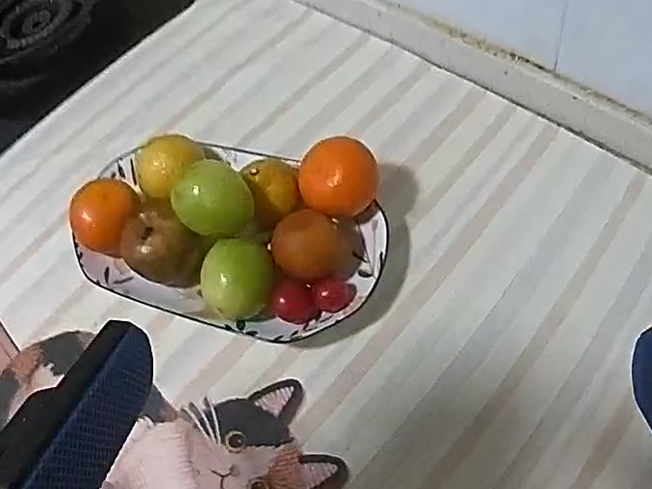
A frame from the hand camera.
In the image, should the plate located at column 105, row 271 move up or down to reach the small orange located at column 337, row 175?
up

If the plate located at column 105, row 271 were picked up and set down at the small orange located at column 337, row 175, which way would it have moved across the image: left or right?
right

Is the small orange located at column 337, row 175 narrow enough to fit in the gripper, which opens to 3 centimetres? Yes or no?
no

